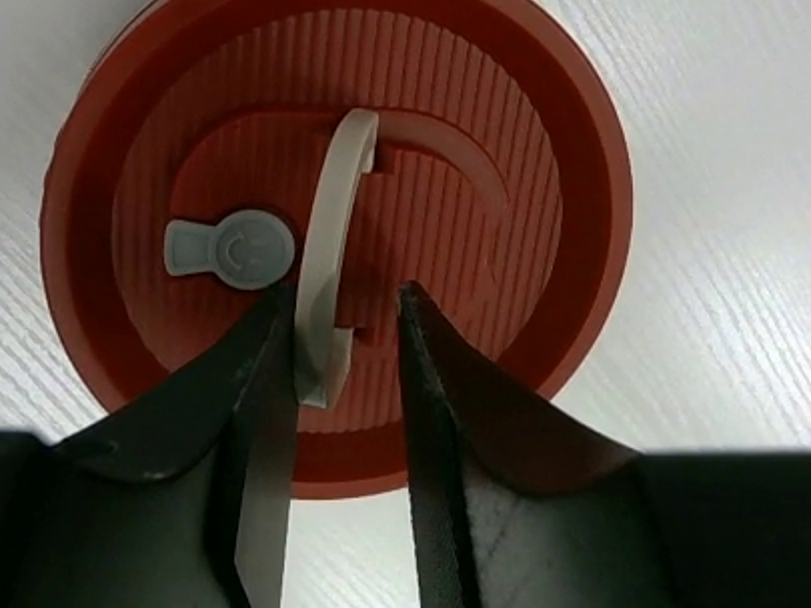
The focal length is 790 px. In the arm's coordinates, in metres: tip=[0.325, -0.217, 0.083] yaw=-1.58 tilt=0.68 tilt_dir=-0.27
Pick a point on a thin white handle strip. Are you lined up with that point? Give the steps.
Thin white handle strip: at (321, 345)
Spot straight below the gripper: (334, 286)
Offset right in the picture ≈ -0.008 m
Offset up in the picture ≈ 0.000 m
Picture right, in the arm's axes = (cos(yaw), sin(yaw)) = (cos(-1.58), sin(-1.58)) = (-0.009, -1.000)
Picture up, in the arm's axes = (-sin(yaw), cos(yaw)) = (1.000, -0.009)
Move = offset right × picture right + offset up × picture up = -0.008 × (-0.009, -1.000) + 0.000 × (1.000, -0.009) = (0.000, 0.008) m
Target = tip + move = (0.325, -0.217) + (0.000, 0.008) = (0.325, -0.209) m
Length of the move = √(0.000² + 0.008²) = 0.008 m
Lined up (within 0.02 m)? 0.008 < 0.02, so yes
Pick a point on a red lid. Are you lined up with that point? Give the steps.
Red lid: at (495, 199)
Spot straight below the gripper: (334, 286)
Offset right in the picture ≈ 0.033 m
Offset up in the picture ≈ 0.017 m
Picture right, in the arm's axes = (cos(yaw), sin(yaw)) = (cos(-1.58), sin(-1.58)) = (-0.009, -1.000)
Picture up, in the arm's axes = (-sin(yaw), cos(yaw)) = (1.000, -0.009)
Move = offset right × picture right + offset up × picture up = 0.033 × (-0.009, -1.000) + 0.017 × (1.000, -0.009) = (0.017, -0.033) m
Target = tip + move = (0.325, -0.217) + (0.017, -0.033) = (0.342, -0.250) m
Length of the move = √(0.017² + (-0.033)²) = 0.037 m
Lined up (within 0.02 m)? 0.037 ≥ 0.02, so no
